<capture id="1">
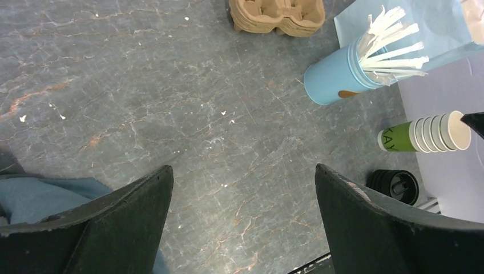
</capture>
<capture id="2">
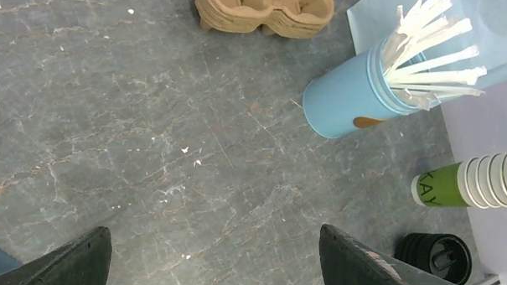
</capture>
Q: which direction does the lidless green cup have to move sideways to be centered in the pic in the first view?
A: Left
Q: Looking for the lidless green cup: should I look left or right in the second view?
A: Right
